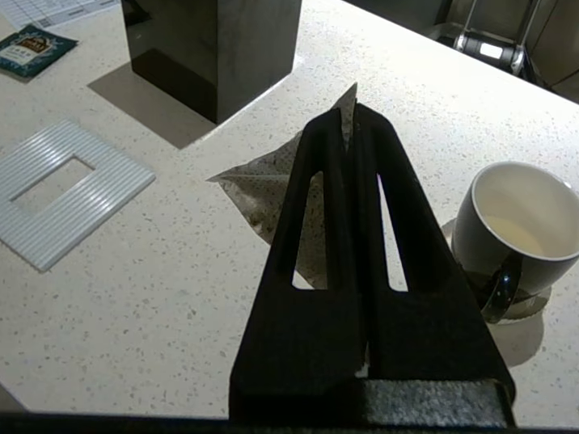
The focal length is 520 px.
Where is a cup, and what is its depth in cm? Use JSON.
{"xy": [523, 229], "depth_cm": 40.8}
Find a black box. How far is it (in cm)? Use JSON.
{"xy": [221, 40], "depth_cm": 47.0}
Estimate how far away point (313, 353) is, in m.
0.070
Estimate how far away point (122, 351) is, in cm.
37.9
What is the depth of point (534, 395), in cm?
37.8
